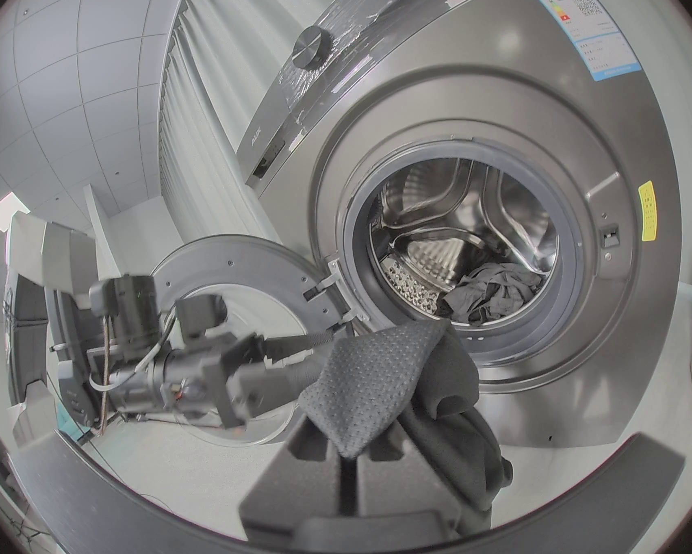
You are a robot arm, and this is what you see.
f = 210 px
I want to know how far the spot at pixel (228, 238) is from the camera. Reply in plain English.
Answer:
333 mm or so.
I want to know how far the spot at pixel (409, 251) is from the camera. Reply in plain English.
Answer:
632 mm or so.
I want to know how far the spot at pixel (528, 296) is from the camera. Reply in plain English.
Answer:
311 mm or so.
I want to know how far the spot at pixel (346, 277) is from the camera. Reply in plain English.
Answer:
381 mm or so.
